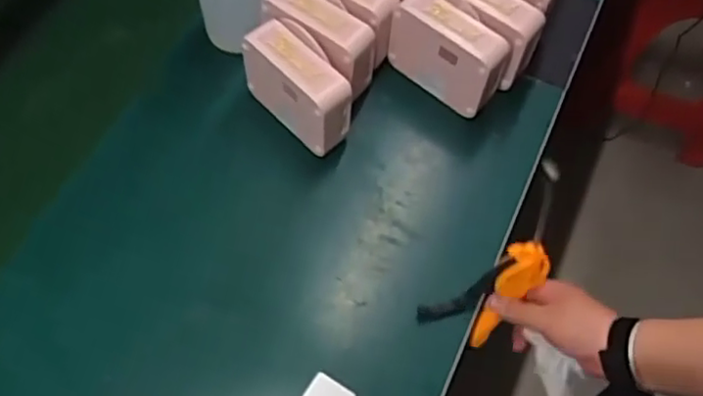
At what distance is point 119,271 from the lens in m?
0.671

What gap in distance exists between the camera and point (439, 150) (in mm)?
731

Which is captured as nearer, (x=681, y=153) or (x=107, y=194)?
(x=107, y=194)

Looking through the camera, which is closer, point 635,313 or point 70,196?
point 70,196

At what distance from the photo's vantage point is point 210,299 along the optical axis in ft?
2.223

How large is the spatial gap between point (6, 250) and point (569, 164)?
1.113 meters

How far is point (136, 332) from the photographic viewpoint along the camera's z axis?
648 millimetres

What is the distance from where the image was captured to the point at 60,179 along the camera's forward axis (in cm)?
71.5

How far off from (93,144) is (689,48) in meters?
1.329

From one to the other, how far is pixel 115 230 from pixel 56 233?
61 mm

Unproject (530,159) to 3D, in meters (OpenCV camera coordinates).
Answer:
(0.196, -0.043, 0.716)

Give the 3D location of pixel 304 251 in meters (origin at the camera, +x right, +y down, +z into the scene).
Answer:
(-0.050, 0.056, 0.681)

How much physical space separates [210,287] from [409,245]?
0.696ft

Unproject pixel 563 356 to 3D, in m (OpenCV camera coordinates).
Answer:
(0.197, 0.147, 0.606)

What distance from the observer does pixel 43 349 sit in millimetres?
631

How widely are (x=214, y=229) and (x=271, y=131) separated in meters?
0.126

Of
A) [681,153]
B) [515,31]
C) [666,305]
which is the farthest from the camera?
[666,305]

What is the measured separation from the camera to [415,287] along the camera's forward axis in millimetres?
661

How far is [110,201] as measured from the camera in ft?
2.299

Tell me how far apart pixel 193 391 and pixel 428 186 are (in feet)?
1.031

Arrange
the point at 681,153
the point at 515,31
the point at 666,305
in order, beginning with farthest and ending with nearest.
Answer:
the point at 666,305 → the point at 681,153 → the point at 515,31

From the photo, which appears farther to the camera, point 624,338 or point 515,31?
point 515,31

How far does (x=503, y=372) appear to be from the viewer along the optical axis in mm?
1234
